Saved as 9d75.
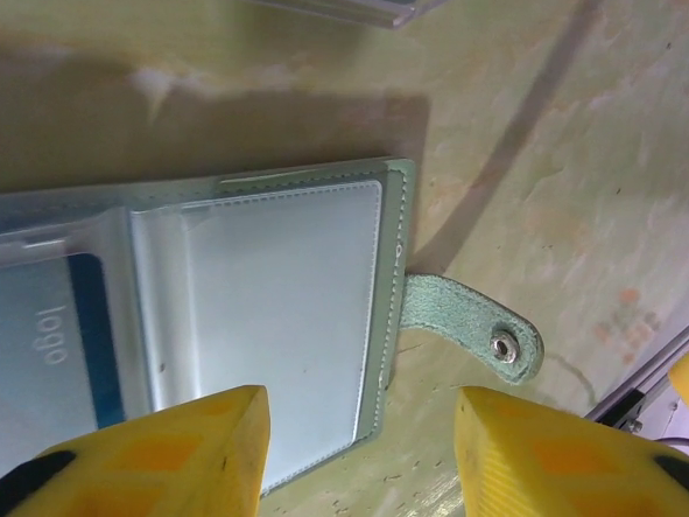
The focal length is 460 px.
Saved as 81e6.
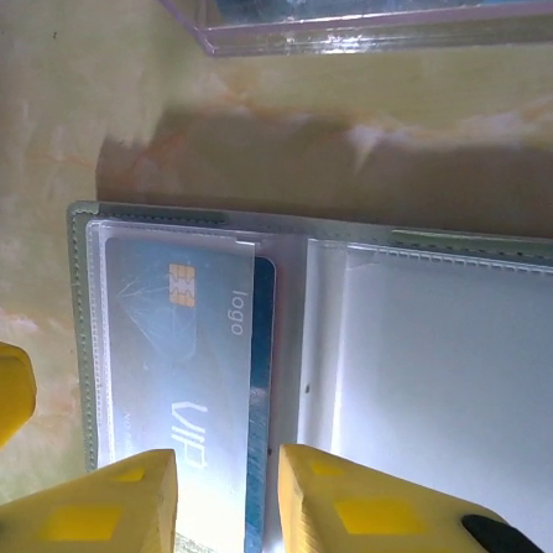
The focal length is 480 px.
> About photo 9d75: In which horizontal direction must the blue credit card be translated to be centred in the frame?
Right.
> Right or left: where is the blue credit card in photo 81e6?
Left.
